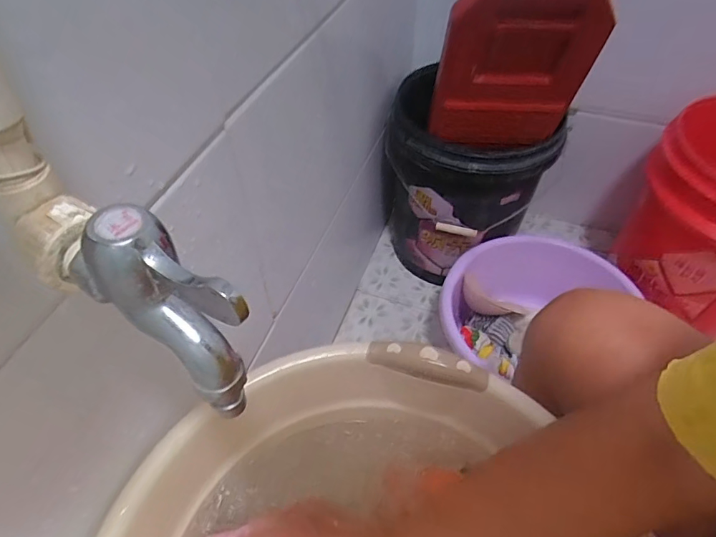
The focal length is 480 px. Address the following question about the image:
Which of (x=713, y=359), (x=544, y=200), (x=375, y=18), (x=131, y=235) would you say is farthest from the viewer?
(x=544, y=200)

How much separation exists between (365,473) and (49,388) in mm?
312

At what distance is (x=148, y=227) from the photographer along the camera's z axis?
0.166 meters

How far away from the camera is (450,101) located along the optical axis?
2.332 feet

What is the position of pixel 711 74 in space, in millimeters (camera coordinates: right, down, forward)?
(645, -354, 868)

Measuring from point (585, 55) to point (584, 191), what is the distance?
57.6 cm

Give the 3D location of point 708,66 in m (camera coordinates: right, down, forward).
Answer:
(0.625, -0.359, 0.848)

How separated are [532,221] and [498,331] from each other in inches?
17.48

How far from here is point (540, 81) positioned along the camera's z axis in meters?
0.667

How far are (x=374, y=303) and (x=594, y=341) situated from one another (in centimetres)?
66.6

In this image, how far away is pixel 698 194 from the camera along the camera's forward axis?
0.746 meters

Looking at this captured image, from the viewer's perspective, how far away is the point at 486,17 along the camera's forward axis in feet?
1.932

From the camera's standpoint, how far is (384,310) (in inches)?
40.78

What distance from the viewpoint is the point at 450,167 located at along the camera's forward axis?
0.804 metres

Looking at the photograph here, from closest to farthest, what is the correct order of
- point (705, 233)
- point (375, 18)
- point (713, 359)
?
point (713, 359), point (705, 233), point (375, 18)

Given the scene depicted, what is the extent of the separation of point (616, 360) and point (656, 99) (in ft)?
2.520

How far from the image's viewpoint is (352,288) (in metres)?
1.077

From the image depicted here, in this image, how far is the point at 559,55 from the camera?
63.2 centimetres

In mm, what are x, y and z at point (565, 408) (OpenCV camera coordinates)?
(181, 122, 413)

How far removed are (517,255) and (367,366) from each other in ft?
1.759

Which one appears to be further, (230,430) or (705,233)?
(705,233)

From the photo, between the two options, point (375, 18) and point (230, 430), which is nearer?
point (230, 430)

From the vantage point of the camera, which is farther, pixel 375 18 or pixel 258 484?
pixel 375 18
